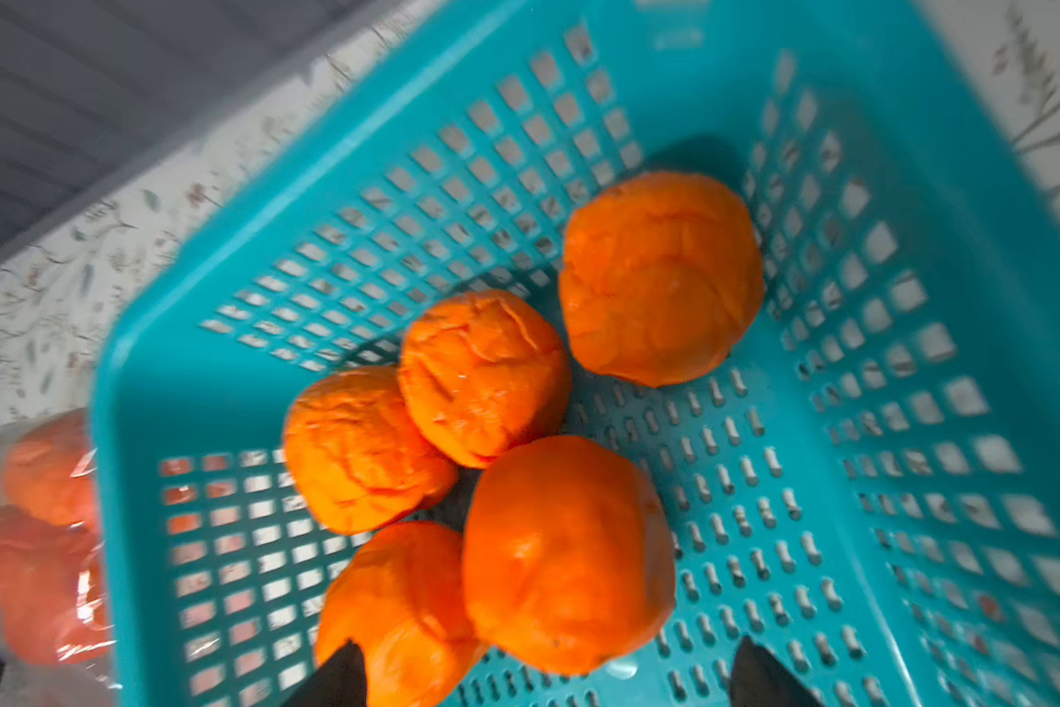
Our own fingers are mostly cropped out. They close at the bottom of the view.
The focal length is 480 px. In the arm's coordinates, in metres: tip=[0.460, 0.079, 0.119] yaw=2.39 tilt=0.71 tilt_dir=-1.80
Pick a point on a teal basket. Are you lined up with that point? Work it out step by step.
Teal basket: pixel (108, 498)
Going straight down, the gripper lands at: (621, 612)
Error right in the image ≈ -0.174 m
Error up in the image ≈ 0.026 m
Image right, in the arm's axes = (cos(yaw), sin(yaw)) = (cos(2.39), sin(2.39)) = (-0.731, 0.683)
Image up, in the arm's axes = (-sin(yaw), cos(yaw)) = (-0.683, -0.731)
Move = error right * image right + error up * image up = -0.174 * (-0.731, 0.683) + 0.026 * (-0.683, -0.731) = (0.109, -0.138) m
Target = tip + move = (0.460, 0.079) + (0.109, -0.138) = (0.569, -0.059) m
Length of the move = sqrt(0.109^2 + (-0.138)^2) = 0.176 m
Lined up (within 0.02 m)? 0.176 >= 0.02, so no
